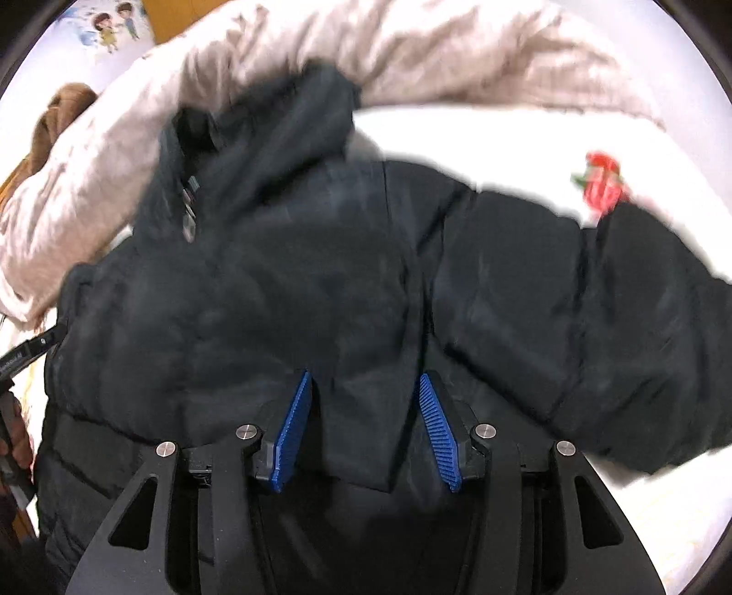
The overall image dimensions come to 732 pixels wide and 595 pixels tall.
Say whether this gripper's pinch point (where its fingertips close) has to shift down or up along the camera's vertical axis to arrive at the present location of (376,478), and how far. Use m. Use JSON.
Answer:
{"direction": "down", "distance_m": 0.031}

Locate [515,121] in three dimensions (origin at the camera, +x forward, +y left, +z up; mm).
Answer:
(266, -196, 239)

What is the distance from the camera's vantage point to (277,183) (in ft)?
0.612

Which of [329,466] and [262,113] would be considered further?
[262,113]

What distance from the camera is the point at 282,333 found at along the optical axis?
5.24 inches

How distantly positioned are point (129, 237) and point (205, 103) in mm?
251

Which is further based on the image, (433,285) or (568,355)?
(433,285)

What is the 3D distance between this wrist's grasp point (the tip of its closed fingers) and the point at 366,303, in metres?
0.038

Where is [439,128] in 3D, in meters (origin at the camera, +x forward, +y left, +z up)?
(0.278, -0.091, 0.213)

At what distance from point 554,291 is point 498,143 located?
0.735 ft

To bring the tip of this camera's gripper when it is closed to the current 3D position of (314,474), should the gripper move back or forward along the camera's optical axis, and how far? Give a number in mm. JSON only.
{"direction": "back", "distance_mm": 27}

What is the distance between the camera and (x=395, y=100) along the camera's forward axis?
316 millimetres

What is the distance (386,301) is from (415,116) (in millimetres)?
307

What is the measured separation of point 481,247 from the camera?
13.7 centimetres

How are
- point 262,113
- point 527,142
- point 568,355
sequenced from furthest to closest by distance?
1. point 262,113
2. point 527,142
3. point 568,355

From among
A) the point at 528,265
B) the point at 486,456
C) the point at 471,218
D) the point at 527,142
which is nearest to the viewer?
the point at 486,456

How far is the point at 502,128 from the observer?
0.261 metres

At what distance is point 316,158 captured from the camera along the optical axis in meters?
0.190

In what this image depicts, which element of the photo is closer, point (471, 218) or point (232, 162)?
point (471, 218)

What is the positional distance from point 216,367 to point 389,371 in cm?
8.8

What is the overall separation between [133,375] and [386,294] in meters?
0.154

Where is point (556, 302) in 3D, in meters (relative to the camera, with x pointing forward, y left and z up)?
(0.110, -0.090, 0.002)

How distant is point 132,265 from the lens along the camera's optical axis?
0.207 m

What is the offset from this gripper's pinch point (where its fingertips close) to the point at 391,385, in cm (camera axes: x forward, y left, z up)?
(-1.4, -1.1, 0.3)

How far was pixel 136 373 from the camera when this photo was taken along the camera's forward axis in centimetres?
12.2

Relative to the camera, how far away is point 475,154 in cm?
24.2

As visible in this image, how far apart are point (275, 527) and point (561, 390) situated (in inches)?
5.25
